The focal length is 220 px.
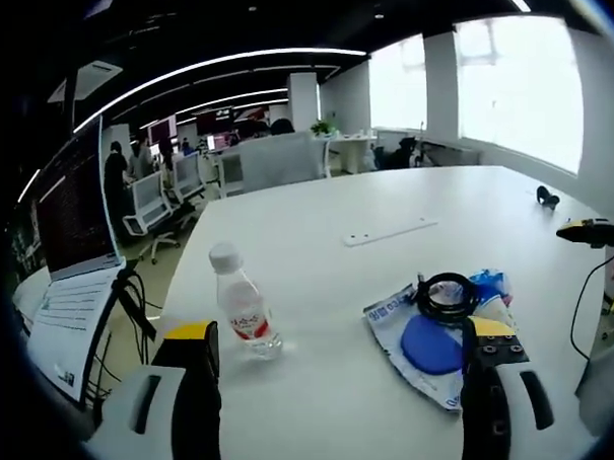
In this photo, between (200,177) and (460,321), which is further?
(200,177)

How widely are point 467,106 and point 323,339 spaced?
3.057m

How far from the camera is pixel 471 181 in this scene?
868 millimetres

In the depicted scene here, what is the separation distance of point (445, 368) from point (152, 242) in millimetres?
2772

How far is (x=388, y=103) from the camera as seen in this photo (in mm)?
3320

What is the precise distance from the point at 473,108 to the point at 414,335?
9.622 feet

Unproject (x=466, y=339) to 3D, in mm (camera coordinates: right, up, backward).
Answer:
(76, -55, -74)

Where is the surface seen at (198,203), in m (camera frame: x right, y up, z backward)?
(-1.640, 0.399, -2.919)

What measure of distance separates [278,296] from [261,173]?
3.043ft

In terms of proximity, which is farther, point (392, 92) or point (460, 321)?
point (392, 92)

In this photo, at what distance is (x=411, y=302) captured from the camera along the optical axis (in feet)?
0.992

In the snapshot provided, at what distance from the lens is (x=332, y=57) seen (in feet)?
13.097

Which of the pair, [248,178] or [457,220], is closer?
[457,220]

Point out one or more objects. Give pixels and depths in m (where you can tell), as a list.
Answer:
- white strip (389,231): 0.532 m
- black coiled ring (450,292)
- blue disc (431,345): 0.228 m
- blue wipes pack (393,322): 0.279 m
- laptop (74,246)
- small clear water bottle (247,312)

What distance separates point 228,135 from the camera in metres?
2.927

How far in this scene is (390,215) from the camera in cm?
61.3

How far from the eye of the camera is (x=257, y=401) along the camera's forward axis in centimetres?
20.4

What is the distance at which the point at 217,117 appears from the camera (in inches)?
107.44
